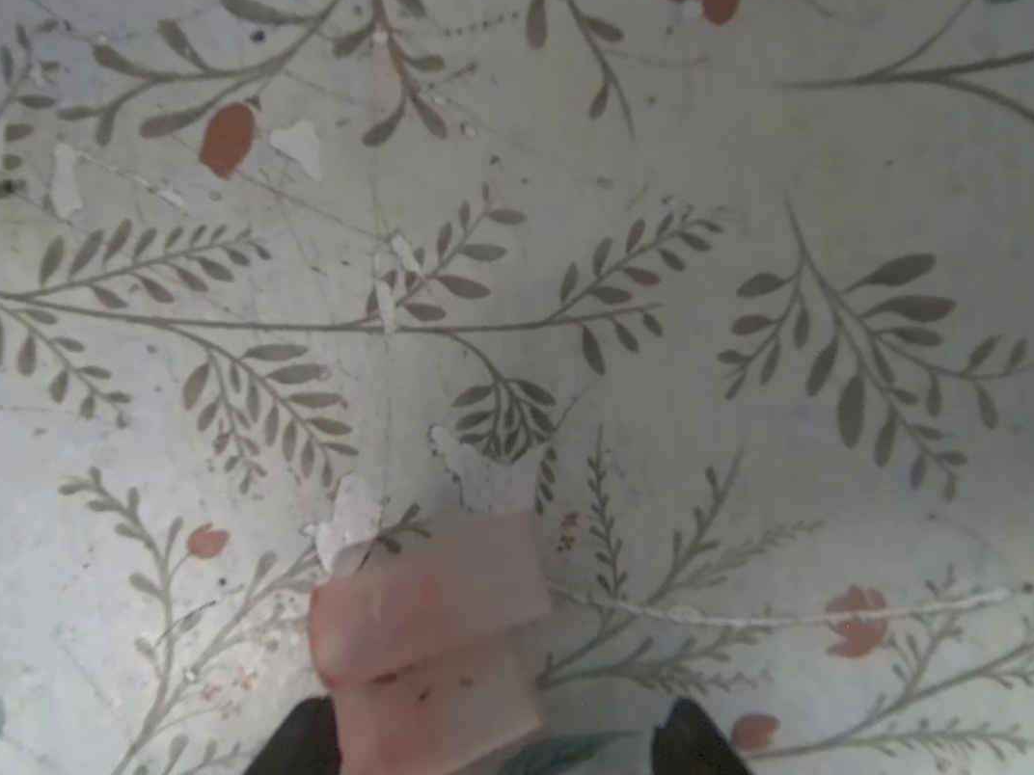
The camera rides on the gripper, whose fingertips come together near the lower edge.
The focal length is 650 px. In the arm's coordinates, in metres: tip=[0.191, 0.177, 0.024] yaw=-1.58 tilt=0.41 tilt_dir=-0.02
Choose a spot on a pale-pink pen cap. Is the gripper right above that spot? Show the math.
Pale-pink pen cap: at (426, 625)
Spot straight below the gripper: (494, 690)
Error right in the image ≈ -0.010 m
Error up in the image ≈ 0.012 m
Image right, in the arm's axes = (cos(yaw), sin(yaw)) = (cos(-1.58), sin(-1.58)) = (-0.009, -1.000)
Image up, in the arm's axes = (-sin(yaw), cos(yaw)) = (1.000, -0.009)
Move = error right × image right + error up × image up = -0.010 × (-0.009, -1.000) + 0.012 × (1.000, -0.009) = (0.012, 0.010) m
Goal = tip + move = (0.191, 0.177) + (0.012, 0.010) = (0.203, 0.187) m
Length of the move = √(0.012² + 0.010²) = 0.016 m
Lined up (within 0.02 m)? 0.016 < 0.02, so yes
